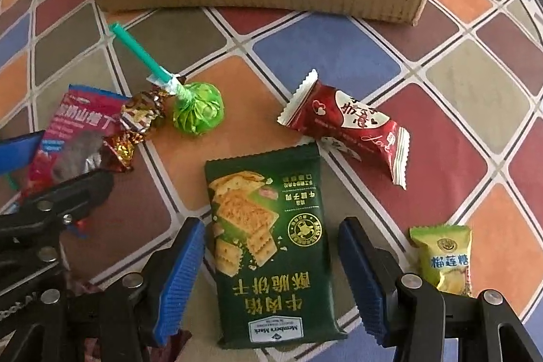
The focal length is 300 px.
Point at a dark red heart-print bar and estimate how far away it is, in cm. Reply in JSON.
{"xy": [348, 125], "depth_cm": 12.2}
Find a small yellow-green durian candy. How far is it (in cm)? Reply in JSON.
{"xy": [445, 259], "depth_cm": 10.1}
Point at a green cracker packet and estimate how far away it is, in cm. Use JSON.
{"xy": [267, 245], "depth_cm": 11.1}
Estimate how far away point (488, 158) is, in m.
0.131
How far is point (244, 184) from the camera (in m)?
0.123
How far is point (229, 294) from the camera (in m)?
0.104
